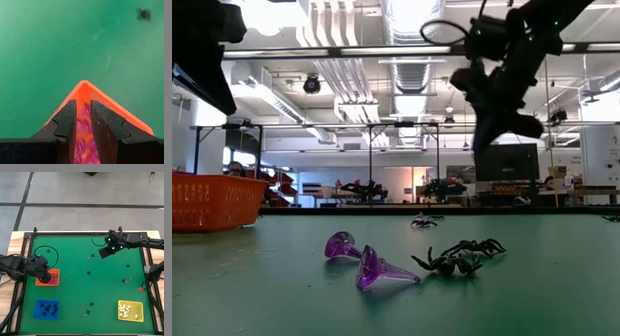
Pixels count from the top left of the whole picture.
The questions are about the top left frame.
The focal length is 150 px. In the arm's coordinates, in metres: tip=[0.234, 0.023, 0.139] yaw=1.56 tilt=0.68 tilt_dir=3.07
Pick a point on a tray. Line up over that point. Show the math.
Tray: pixel (83, 88)
Spot straight below the gripper: (72, 121)
Error right in the picture ≈ 0.014 m
Error up in the picture ≈ 0.040 m
Picture right, in the arm's axes = (cos(yaw), sin(yaw)) = (cos(1.56), sin(1.56)) = (0.011, 1.000)
Picture up, in the arm's axes = (-sin(yaw), cos(yaw)) = (-1.000, 0.011)
Move = error right × picture right + error up × picture up = 0.014 × (0.011, 1.000) + 0.040 × (-1.000, 0.011) = (-0.040, 0.014) m
New position = tip + move = (0.234, 0.023) + (-0.040, 0.014) = (0.194, 0.037) m
Length of the move = √((-0.040)² + 0.014²) = 0.042 m
Lined up to begin with (within 0.02 m)? 0.042 ≥ 0.02, so no
